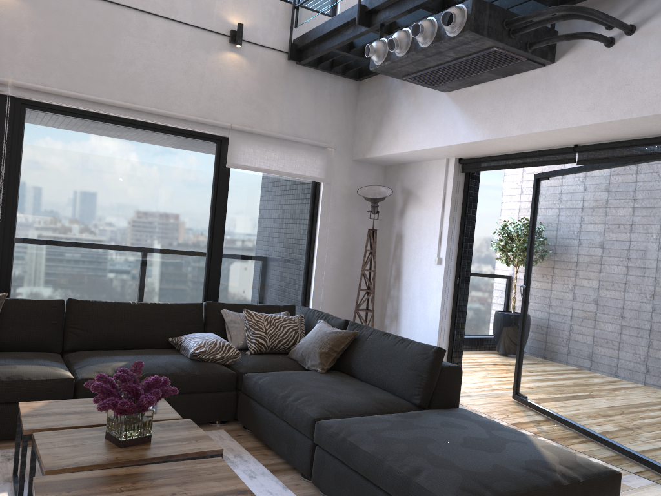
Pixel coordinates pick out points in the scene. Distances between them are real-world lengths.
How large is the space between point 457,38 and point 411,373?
1.95 metres

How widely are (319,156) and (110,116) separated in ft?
5.98

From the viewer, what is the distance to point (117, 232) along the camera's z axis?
4497 mm

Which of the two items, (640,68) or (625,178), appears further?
(625,178)

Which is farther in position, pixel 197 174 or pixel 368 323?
pixel 368 323

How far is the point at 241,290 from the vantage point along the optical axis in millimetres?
5063

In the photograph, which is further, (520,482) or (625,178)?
(625,178)

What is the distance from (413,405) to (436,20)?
89.5 inches

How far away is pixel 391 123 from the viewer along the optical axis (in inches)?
196

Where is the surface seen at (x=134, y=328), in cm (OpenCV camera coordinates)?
(-137, 50, 400)

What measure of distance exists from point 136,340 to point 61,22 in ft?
7.69

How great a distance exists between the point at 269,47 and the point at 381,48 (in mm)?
1473

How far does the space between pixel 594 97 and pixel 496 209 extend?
40.4m

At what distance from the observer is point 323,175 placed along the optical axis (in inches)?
209

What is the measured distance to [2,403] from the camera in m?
3.03

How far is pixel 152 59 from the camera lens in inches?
176

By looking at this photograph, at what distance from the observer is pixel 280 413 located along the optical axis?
3.17m

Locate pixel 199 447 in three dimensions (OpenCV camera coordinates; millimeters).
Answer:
(-524, 765, 2293)

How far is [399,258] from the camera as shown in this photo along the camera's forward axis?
5.37 metres

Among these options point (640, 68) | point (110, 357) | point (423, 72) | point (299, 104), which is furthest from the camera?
point (299, 104)

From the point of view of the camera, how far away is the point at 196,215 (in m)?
4.81

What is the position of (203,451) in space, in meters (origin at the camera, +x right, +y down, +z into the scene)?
(-0.50, 0.77, 2.26)

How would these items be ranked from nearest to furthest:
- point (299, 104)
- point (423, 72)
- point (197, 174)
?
point (423, 72) → point (197, 174) → point (299, 104)
